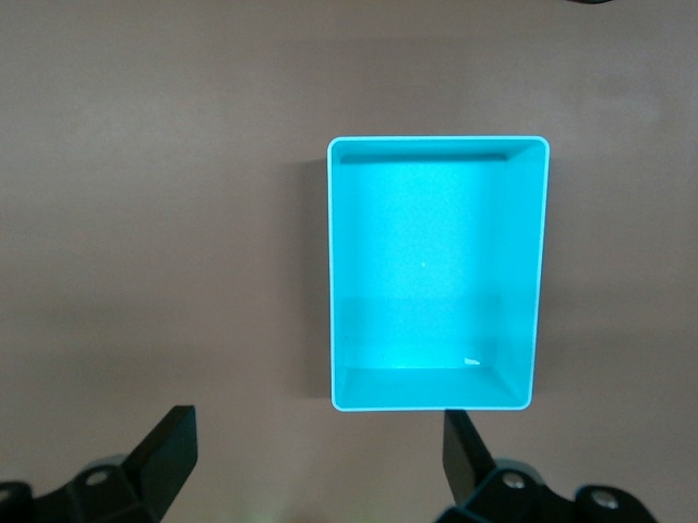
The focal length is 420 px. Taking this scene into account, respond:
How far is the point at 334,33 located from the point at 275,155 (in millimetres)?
168

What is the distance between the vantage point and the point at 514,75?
53.0cm

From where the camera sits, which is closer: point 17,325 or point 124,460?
point 124,460

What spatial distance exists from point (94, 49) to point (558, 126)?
601 mm

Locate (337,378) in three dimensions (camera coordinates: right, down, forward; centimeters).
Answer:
(-1.7, 14.0, 51.1)

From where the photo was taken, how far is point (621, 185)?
54.9 centimetres

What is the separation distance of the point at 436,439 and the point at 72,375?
533 millimetres

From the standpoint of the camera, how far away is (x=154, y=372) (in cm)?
59.9

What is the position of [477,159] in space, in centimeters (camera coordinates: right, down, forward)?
(16.2, -13.4, 54.5)

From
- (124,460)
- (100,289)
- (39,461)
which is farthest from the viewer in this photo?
(39,461)

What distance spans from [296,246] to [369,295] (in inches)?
4.68

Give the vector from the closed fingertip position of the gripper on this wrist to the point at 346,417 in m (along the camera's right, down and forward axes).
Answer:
(0.003, 0.163, 0.442)

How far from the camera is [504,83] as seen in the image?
0.531 metres

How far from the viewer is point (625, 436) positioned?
60.3 centimetres

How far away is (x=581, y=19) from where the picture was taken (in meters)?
0.518

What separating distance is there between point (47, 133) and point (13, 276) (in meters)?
0.203

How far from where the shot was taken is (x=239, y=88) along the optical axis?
0.536 metres

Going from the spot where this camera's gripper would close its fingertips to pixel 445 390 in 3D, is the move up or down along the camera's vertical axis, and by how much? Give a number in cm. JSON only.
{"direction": "down", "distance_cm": 10.2}

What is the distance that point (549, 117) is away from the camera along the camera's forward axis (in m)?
0.537

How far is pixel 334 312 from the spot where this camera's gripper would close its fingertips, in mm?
325

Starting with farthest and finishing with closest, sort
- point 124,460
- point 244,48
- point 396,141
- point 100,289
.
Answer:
point 100,289
point 244,48
point 396,141
point 124,460

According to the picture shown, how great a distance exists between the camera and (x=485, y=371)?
0.580 m

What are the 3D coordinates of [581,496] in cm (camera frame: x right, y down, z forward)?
(5.4, 5.4, 9.7)

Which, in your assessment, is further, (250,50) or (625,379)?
(625,379)

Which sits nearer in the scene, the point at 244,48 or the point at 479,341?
the point at 244,48

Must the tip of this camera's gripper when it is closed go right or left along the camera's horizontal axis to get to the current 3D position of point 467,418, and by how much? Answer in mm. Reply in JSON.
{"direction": "right", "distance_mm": 48}

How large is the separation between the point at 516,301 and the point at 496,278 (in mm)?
52
